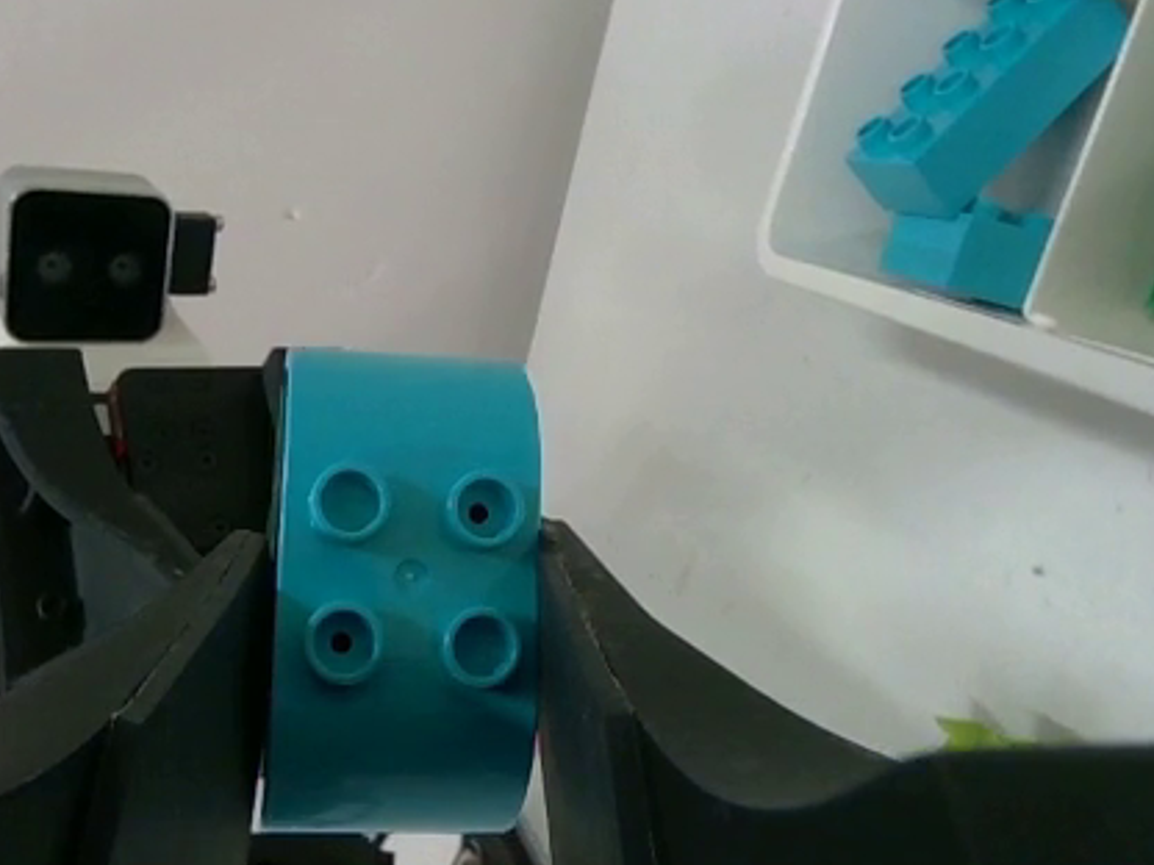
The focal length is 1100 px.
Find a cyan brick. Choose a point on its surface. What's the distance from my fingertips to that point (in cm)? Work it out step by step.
Where the fingertips would meet: pixel (405, 546), depth ≈ 14.9 cm
Cyan brick: pixel (398, 591), depth ≈ 12.7 cm
Ahead = object depth - fingertip depth = 12.7 - 14.9 = -2.2 cm
Right of the fingertips ≈ 0.0 cm
Down from the fingertips ≈ 0.2 cm
Distance = sqrt(ahead^2 + right^2 + down^2) = sqrt((-2.2)^2 + 0.0^2 + 0.2^2) = 2.2 cm
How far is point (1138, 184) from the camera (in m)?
0.22
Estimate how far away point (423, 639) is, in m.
0.13
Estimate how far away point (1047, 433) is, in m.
0.27
